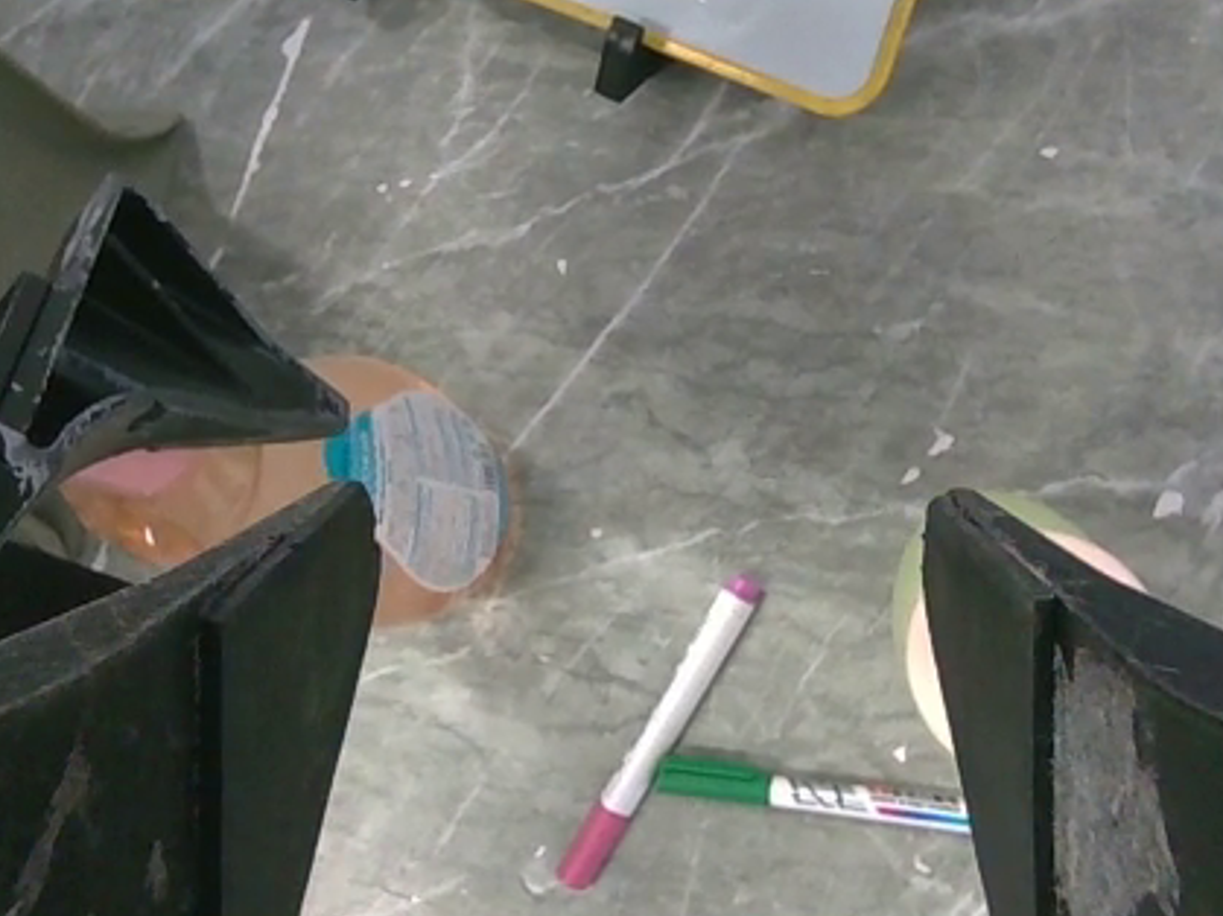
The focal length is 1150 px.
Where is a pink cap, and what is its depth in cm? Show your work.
Pixel: (585, 859)
Endpoints: (570, 885), (612, 812)
Size in pixels = sqrt((612 - 570)^2 + (885 - 812)^2) = 84 px
Real size ≈ 2.9 cm
Distance = focal length * real size / size in pixels = 1150 * 2.9 / 84 = 39.7 cm
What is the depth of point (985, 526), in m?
0.129
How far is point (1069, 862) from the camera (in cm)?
9.9
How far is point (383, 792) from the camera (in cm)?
43.1
